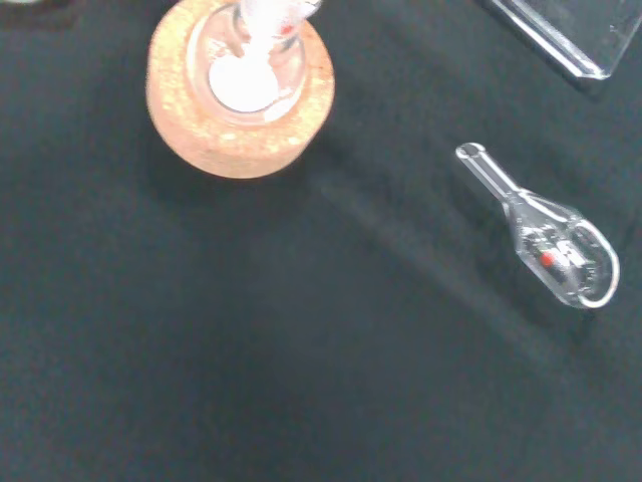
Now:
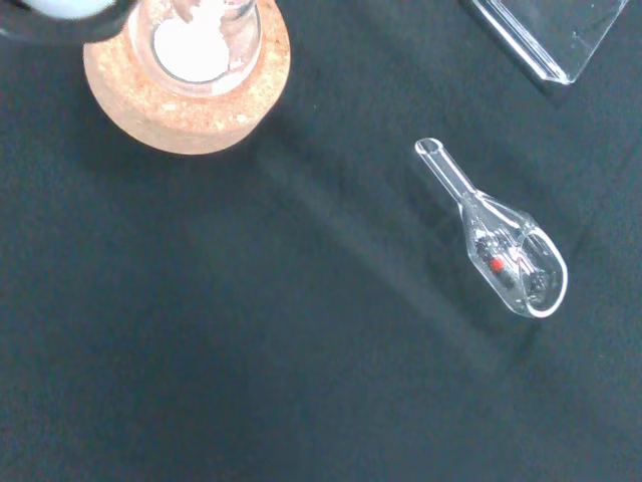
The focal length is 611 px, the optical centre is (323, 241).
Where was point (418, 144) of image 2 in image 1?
[460, 149]
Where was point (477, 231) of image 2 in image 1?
[525, 228]
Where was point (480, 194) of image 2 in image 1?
[525, 192]
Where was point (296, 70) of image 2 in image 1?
[339, 92]
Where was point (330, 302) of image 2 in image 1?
[387, 306]
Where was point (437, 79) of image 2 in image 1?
[474, 87]
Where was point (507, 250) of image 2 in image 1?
[555, 244]
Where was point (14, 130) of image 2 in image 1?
[92, 169]
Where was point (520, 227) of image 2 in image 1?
[566, 221]
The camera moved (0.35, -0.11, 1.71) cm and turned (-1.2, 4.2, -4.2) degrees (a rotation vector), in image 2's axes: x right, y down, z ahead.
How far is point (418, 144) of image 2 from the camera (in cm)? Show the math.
Same point in image 1: (460, 149)
Lens distortion: small
With the camera's turn undone = (460, 149) rotated by (1.2, -4.2, 4.2) degrees = (421, 146)
Parallax in x = 421 - 418 = 3 px, too small to triangulate
Estimated depth ~ 30.1 cm
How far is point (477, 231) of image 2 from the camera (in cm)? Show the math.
Same point in image 1: (525, 228)
Lens distortion: small
With the camera's turn undone = (525, 228) rotated by (1.2, -4.2, 4.2) degrees = (477, 229)
Parallax in y = 229 - 231 = -2 px, too small to triangulate
Estimated depth ~ 30.3 cm
